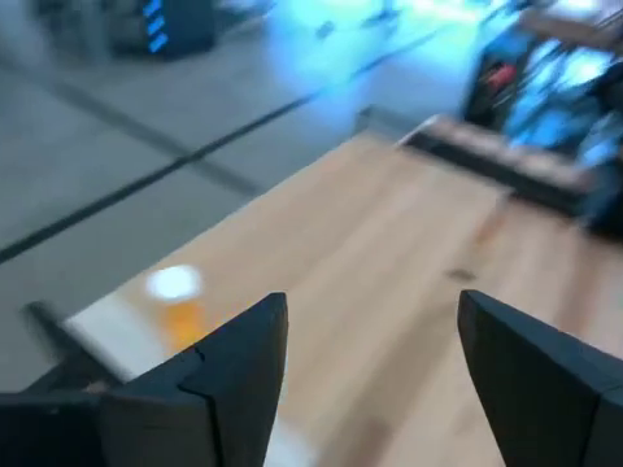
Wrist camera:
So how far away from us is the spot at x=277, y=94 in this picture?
2.88 m
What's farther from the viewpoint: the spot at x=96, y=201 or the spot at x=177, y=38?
the spot at x=177, y=38
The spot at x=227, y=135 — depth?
2.42 m
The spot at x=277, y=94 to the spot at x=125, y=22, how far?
1.27 m
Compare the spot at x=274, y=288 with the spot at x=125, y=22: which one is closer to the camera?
the spot at x=274, y=288
